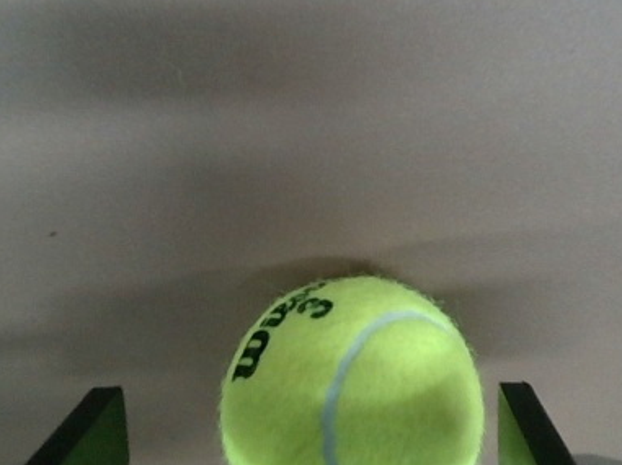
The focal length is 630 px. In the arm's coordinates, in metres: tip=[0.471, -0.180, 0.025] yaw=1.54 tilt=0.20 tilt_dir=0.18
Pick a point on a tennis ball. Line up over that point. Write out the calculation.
Tennis ball: pixel (353, 410)
Where the gripper would land: (313, 398)
Gap right in the image ≈ 0.009 m
Gap up in the image ≈ 0.010 m
Image right, in the arm's axes = (cos(yaw), sin(yaw)) = (cos(1.54), sin(1.54)) = (0.031, 1.000)
Image up, in the arm's axes = (-sin(yaw), cos(yaw)) = (-1.000, 0.031)
Move = gap right × image right + gap up × image up = 0.009 × (0.031, 1.000) + 0.010 × (-1.000, 0.031) = (-0.010, 0.009) m
Goal = tip + move = (0.471, -0.180) + (-0.010, 0.009) = (0.461, -0.171) m
Length of the move = √((-0.010)² + 0.009²) = 0.013 m
Lined up to begin with (within 0.02 m)? 0.013 < 0.02, so yes
